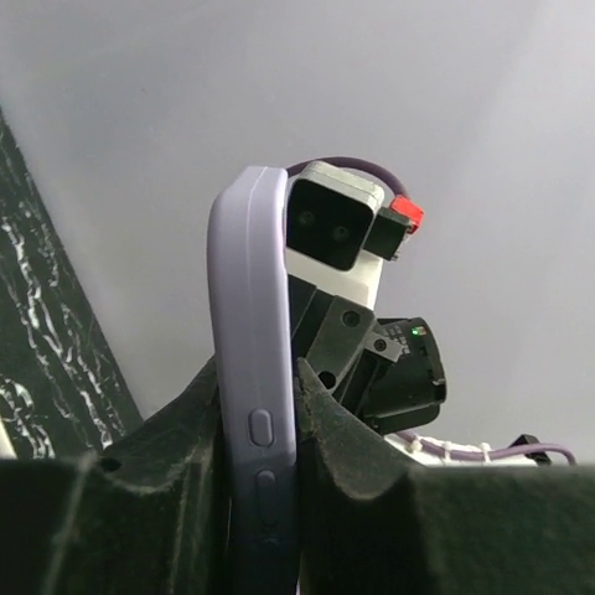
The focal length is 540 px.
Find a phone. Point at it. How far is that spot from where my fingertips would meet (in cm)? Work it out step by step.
Where the fingertips would meet: at (259, 366), depth ≈ 14.9 cm
Phone: at (246, 217), depth ≈ 8.7 cm
Forward = object depth - fingertip depth = 8.7 - 14.9 = -6.2 cm
Right of the fingertips ≈ -0.1 cm
Down from the fingertips ≈ -3.1 cm
Distance = sqrt(forward^2 + right^2 + down^2) = sqrt((-6.2)^2 + (-0.1)^2 + (-3.1)^2) = 6.9 cm
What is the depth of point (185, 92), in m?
0.643
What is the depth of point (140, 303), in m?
0.709
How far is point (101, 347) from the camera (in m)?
0.658
